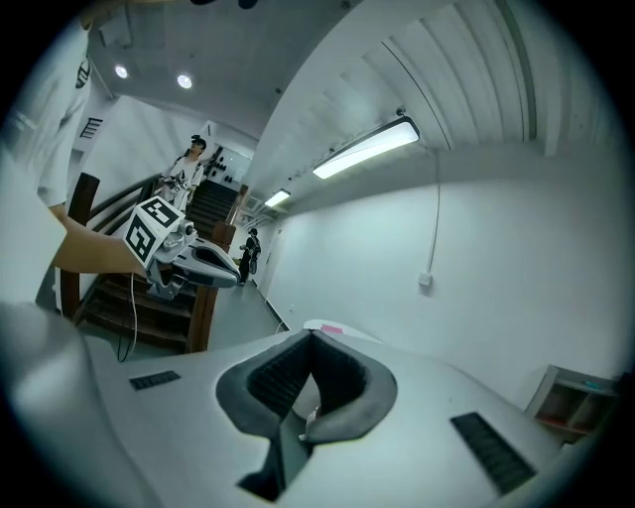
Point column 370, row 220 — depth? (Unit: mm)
1561 mm
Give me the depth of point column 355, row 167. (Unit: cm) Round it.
178 cm
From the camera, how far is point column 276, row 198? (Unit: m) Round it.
2.76 m
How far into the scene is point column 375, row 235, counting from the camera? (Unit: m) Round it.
1.45 m
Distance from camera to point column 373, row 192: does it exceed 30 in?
yes
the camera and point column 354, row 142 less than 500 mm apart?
no
